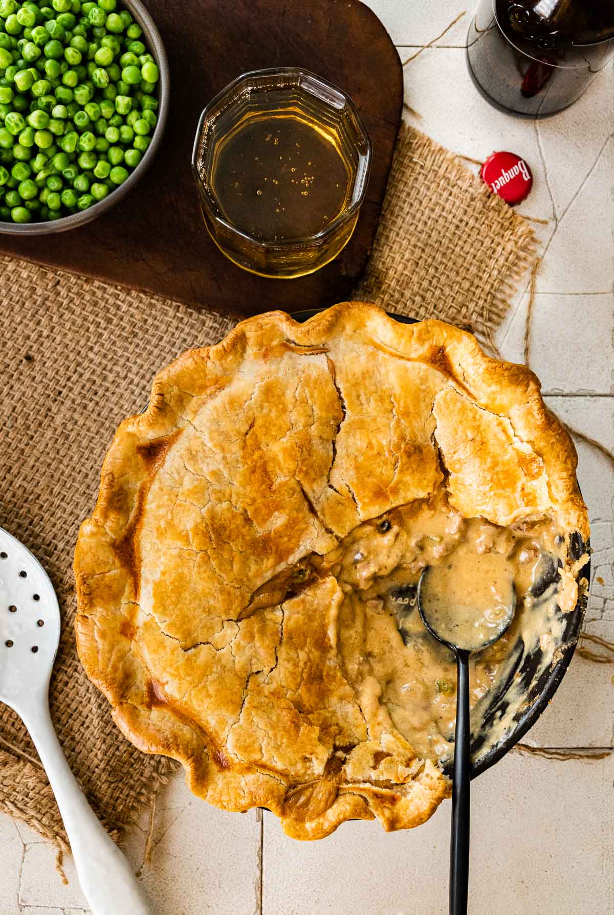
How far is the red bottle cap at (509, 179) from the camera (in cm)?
82.4
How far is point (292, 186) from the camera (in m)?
0.788
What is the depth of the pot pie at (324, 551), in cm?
73.0
